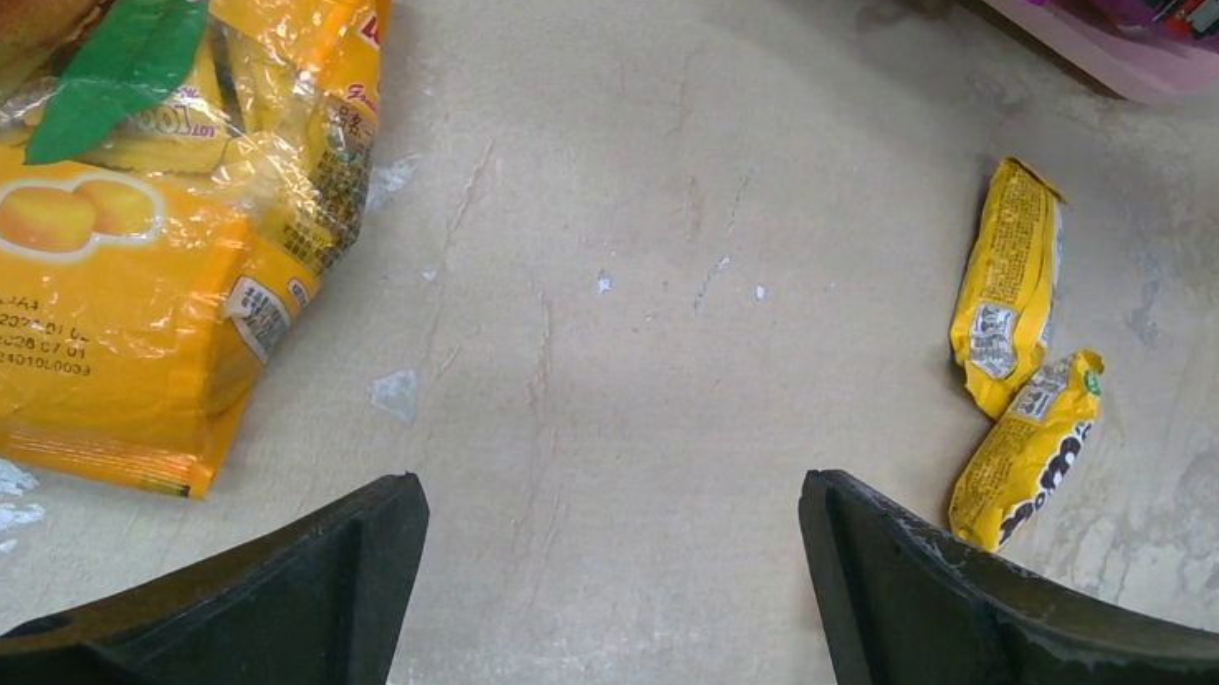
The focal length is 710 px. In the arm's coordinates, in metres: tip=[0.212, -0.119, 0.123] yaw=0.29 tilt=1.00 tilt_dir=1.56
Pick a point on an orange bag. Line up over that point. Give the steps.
Orange bag: pixel (90, 278)
Where the gripper would land: (492, 467)
Offset right in the picture ~ -0.104 m
Offset up in the picture ~ 0.046 m
Picture right, in the arm's axes = (cos(yaw), sin(yaw)) = (cos(0.29), sin(0.29)) = (0.958, 0.286)
Picture up, in the arm's axes = (-sin(yaw), cos(yaw)) = (-0.286, 0.958)
Move = offset right * picture right + offset up * picture up = -0.104 * (0.958, 0.286) + 0.046 * (-0.286, 0.958) = (-0.113, 0.014) m
Target = tip + move = (0.212, -0.119) + (-0.113, 0.014) = (0.099, -0.105) m
Length of the move = sqrt((-0.113)**2 + 0.014**2) = 0.114 m
Lined up before moving (within 0.02 m)? 0.114 >= 0.02, so no
